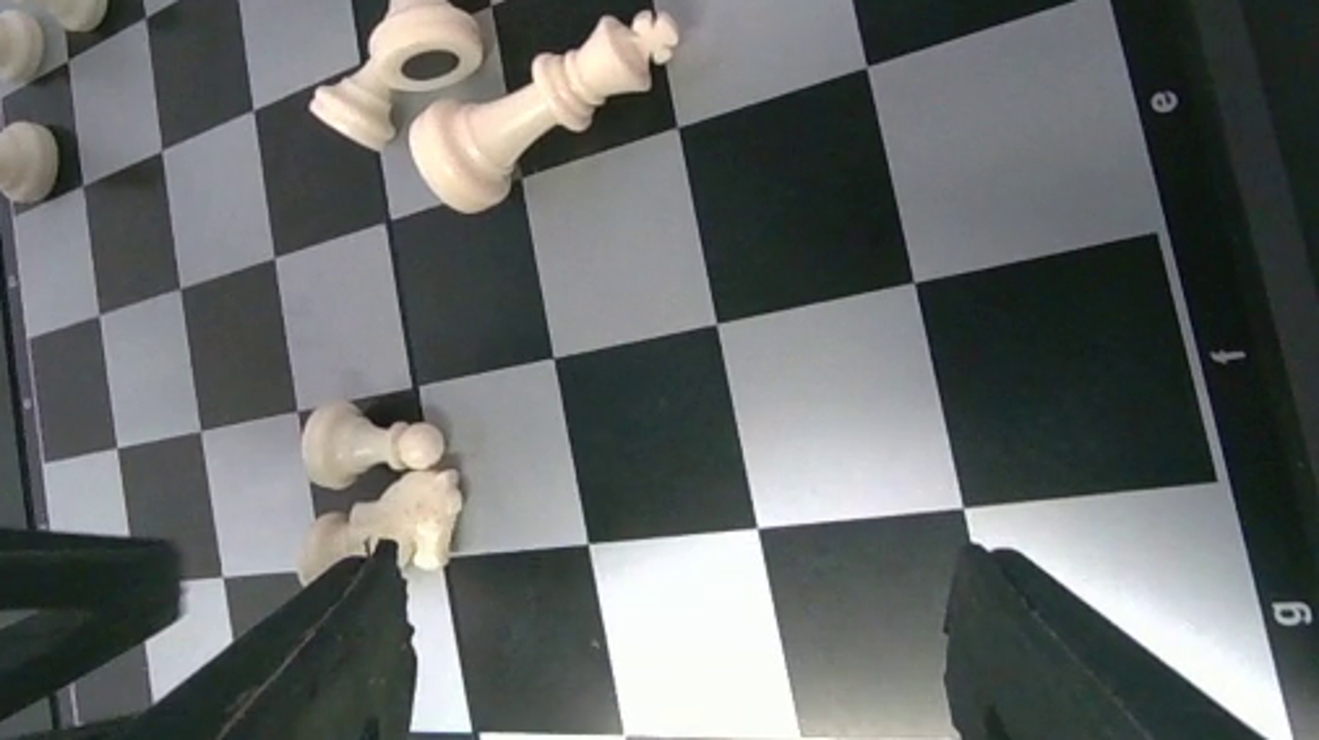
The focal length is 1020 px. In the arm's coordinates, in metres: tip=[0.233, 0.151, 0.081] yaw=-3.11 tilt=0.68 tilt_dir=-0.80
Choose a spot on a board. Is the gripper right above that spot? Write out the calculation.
Board: pixel (848, 308)
Where the gripper would land: (870, 495)
Error right in the picture ~ -0.002 m
Error up in the picture ~ 0.027 m
Picture right, in the arm's axes = (cos(yaw), sin(yaw)) = (cos(-3.11), sin(-3.11)) = (-1.000, -0.032)
Picture up, in the arm's axes = (-sin(yaw), cos(yaw)) = (0.032, -1.000)
Move = error right * picture right + error up * picture up = -0.002 * (-1.000, -0.032) + 0.027 * (0.032, -1.000) = (0.003, -0.027) m
Target = tip + move = (0.233, 0.151) + (0.003, -0.027) = (0.236, 0.124) m
Length of the move = sqrt(0.003**2 + (-0.027)**2) = 0.027 m
Lined up (within 0.02 m)? 0.027 >= 0.02, so no
